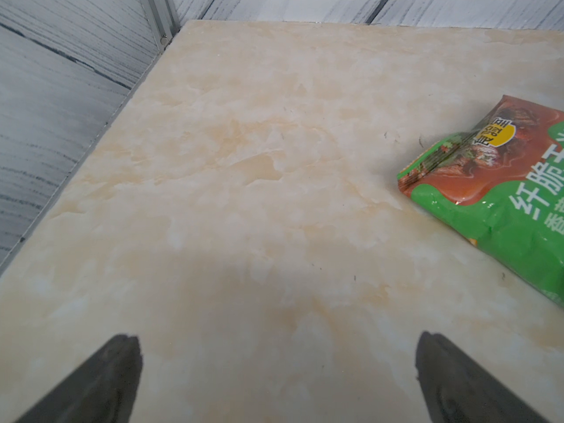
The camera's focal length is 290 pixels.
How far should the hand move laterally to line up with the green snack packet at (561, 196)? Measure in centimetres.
15.7 centimetres to the right
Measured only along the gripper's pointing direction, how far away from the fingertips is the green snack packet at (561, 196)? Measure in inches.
~2.9 inches
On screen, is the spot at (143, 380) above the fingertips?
no
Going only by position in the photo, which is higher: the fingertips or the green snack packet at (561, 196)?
the green snack packet at (561, 196)
